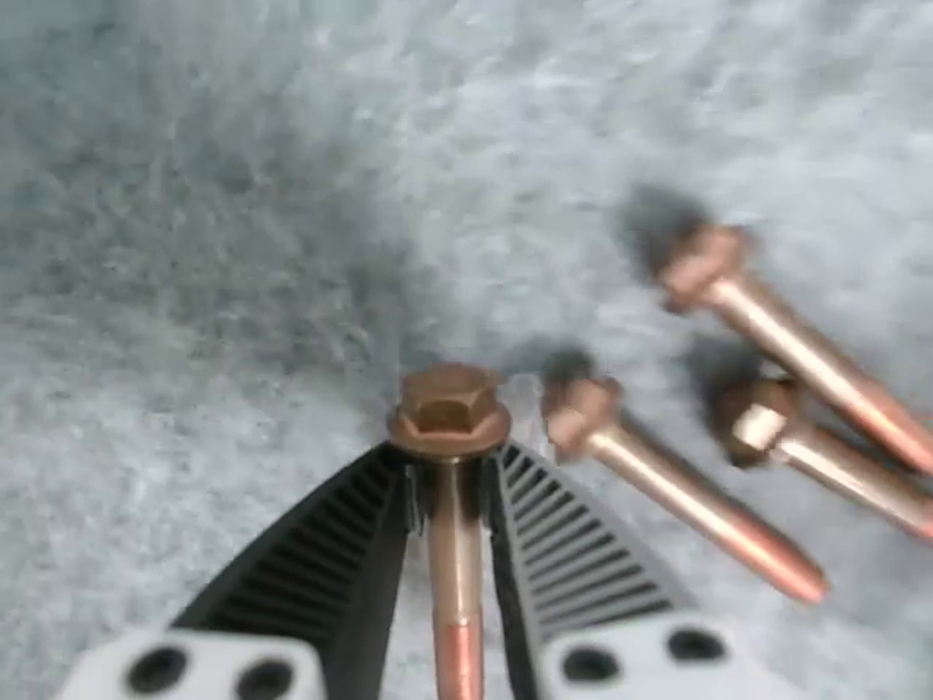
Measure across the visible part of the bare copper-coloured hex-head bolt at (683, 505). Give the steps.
True span ≈ 6.3 cm
Opposite edges: (561, 394), (765, 579)
Span in the image = √((765 - 561)² + (579 - 394)²) = 275 px
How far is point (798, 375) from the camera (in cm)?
13.5
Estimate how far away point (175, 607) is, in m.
0.160
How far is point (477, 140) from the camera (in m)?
0.137
